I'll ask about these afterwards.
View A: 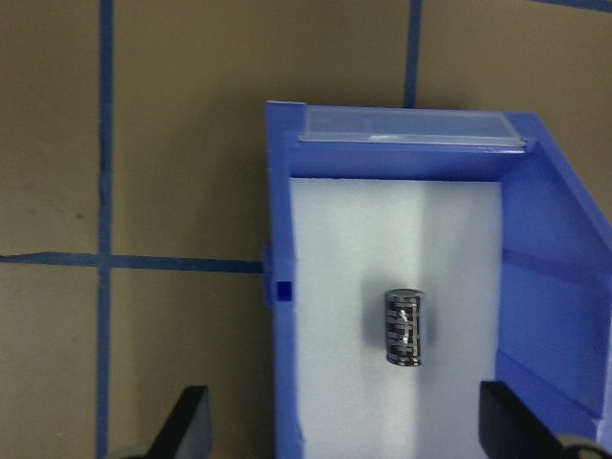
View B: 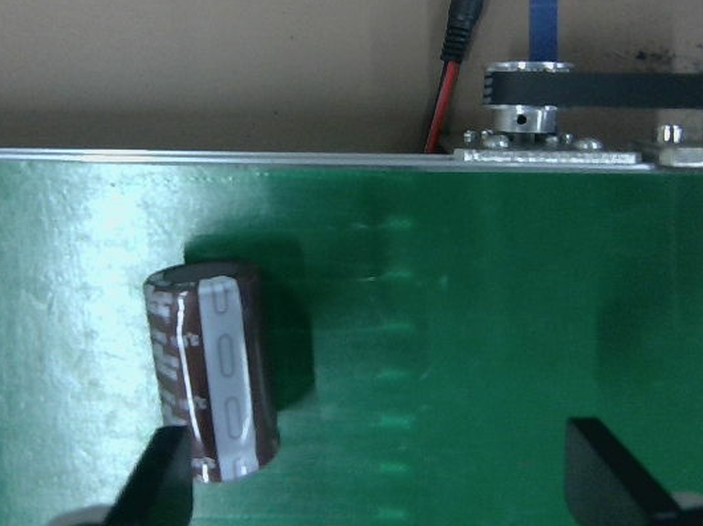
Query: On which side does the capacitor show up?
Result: left
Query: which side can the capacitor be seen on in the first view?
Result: right
